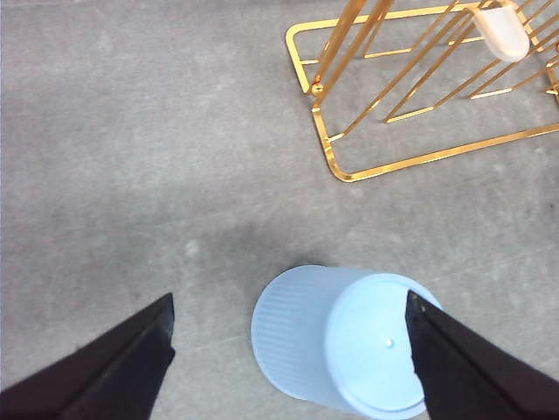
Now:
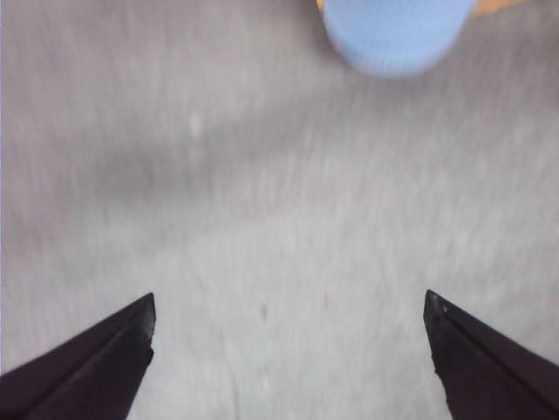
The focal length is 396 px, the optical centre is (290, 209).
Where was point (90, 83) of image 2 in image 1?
[84, 200]
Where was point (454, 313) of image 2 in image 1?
on the gripper
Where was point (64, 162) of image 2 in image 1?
[40, 282]
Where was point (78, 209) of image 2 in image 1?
[48, 337]
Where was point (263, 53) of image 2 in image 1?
[264, 181]
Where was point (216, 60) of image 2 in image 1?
[218, 185]
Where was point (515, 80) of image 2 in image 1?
[489, 218]
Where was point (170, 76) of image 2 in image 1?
[170, 197]
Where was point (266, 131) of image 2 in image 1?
[264, 256]
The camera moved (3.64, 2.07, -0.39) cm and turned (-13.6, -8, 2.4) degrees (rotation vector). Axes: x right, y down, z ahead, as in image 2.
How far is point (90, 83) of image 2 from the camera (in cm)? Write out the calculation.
Same point in image 1: (84, 200)
Lens distortion: small
With the camera's turn undone = (84, 200) rotated by (13.6, 8, -2.4) degrees = (143, 114)
Parallax in x = 143 - 90 = 53 px
Pixels from centre = 143 - 290 = -147 px
Depth = (focal length * move right - pixels from centre * move ahead) / parallax = (396 * 3.64 - (-147) * (-0.39)) / 53 = (1441.44 - 57.33) / 53 = 1384.11 / 53 = 26.1 cm
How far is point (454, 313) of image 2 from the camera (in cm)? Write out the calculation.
Same point in image 1: it moves with the camera, so can't triangulate
Estimated depth: about 11.0 cm
